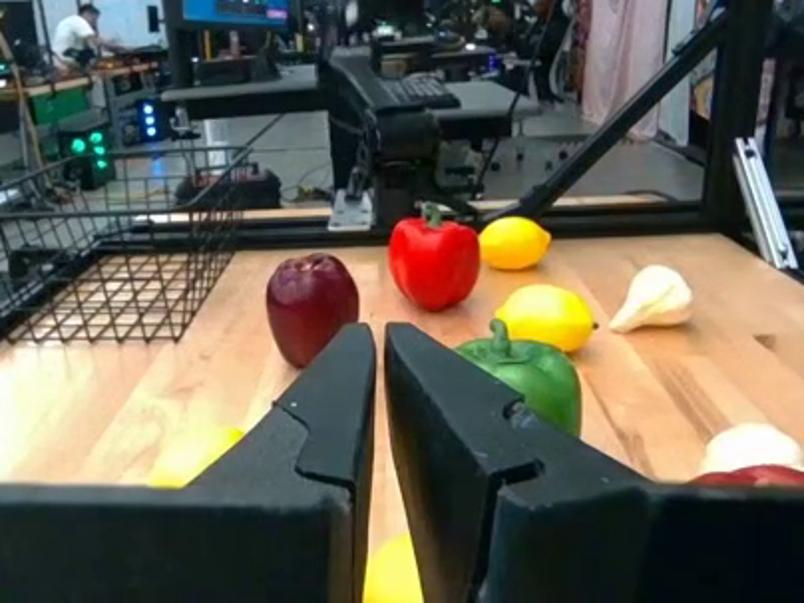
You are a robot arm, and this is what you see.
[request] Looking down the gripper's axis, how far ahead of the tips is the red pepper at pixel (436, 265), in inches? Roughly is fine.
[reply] 16 inches.
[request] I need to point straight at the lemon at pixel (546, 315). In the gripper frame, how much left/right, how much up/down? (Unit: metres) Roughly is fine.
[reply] 0.16 metres right and 0.15 metres down.
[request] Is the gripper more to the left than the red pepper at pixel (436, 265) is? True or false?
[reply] True.
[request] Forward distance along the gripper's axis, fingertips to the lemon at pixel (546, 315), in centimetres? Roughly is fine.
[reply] 33 centimetres.
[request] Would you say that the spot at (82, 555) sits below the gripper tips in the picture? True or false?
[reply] True.
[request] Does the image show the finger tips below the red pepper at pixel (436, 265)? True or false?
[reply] True.
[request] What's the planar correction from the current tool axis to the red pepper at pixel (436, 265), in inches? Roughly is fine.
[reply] 3 inches right and 6 inches down.
